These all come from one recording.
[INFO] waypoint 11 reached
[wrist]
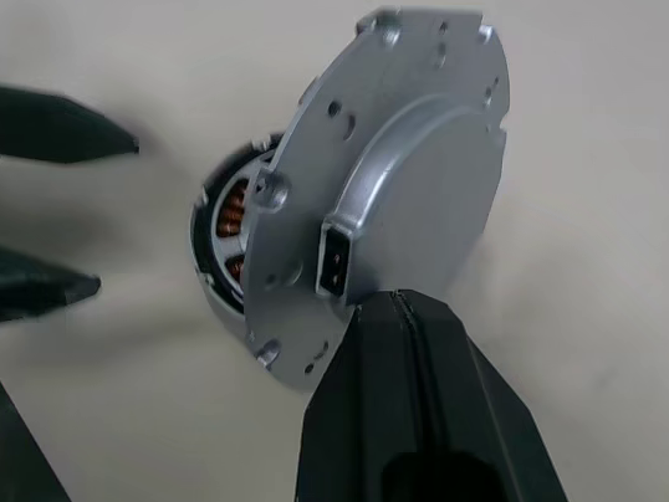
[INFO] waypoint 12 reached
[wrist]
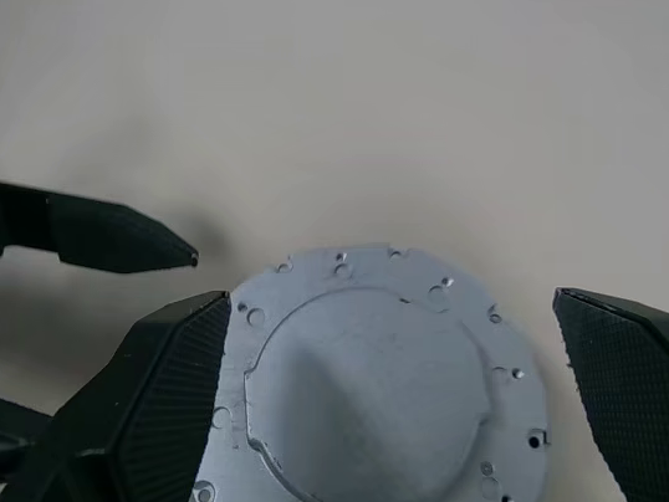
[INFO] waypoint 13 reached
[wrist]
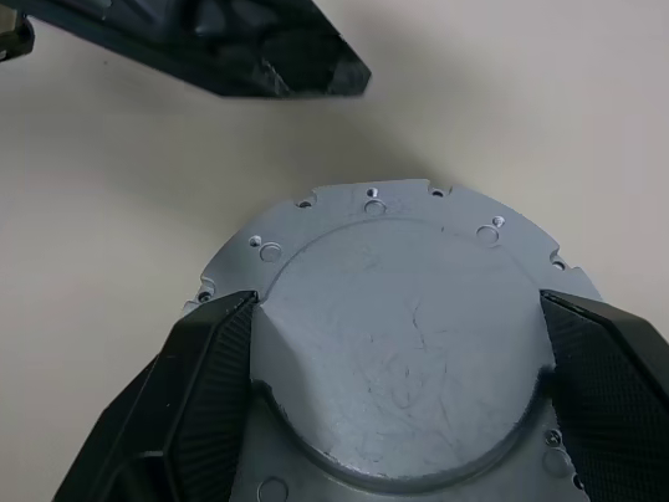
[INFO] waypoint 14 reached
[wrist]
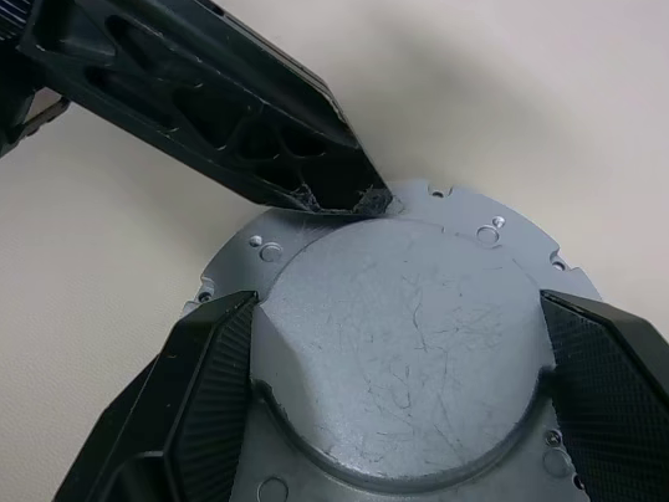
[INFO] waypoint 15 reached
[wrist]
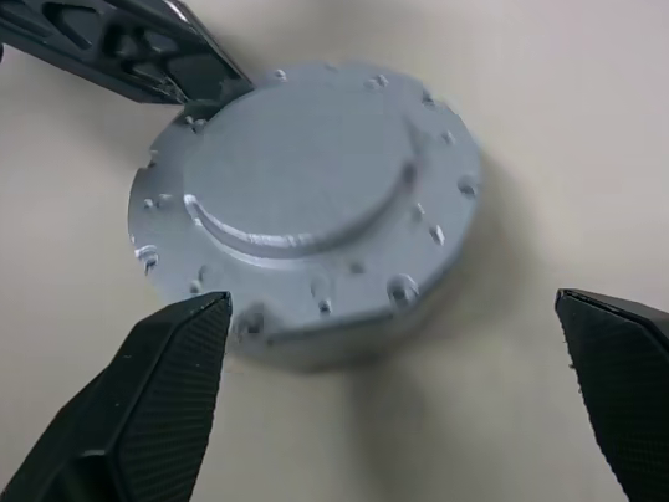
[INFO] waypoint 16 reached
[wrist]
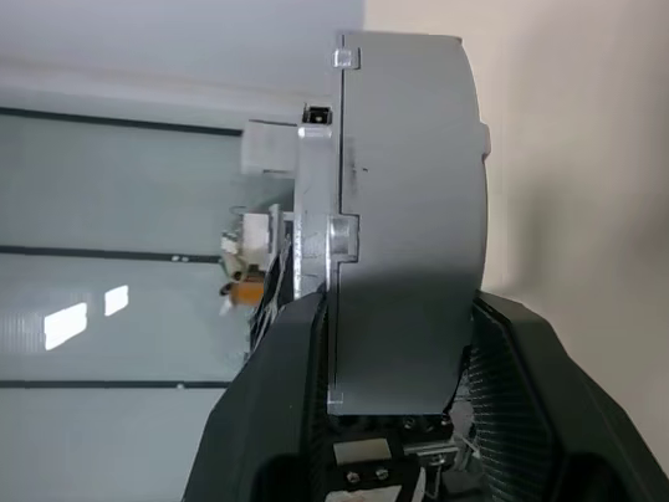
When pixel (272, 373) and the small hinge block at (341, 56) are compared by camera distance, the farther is the small hinge block at (341, 56).
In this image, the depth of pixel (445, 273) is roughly 87mm.
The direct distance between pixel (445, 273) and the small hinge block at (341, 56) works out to 47mm.
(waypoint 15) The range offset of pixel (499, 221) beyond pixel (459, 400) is 27mm.
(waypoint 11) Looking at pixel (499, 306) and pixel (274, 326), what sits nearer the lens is pixel (274, 326).
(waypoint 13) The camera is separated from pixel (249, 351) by 92mm.
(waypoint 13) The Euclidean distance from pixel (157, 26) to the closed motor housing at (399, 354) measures 70mm.
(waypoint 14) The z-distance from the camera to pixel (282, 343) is 92mm.
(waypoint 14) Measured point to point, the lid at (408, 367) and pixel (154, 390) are 44mm apart.
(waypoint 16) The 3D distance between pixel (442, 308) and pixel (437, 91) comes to 41mm.
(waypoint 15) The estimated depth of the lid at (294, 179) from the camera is 125mm.
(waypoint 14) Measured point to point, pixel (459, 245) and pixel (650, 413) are 48mm apart.
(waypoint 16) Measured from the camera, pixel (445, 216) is 86mm away.
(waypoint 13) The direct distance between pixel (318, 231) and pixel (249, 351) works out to 31mm.
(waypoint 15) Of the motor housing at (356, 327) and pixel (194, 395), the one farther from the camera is the motor housing at (356, 327).
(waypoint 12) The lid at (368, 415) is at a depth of 110mm.
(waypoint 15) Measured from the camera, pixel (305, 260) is 119mm away.
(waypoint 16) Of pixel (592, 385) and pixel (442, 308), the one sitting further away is pixel (442, 308).
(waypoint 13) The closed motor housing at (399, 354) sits 90mm from the camera.
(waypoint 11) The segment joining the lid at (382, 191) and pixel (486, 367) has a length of 36mm.
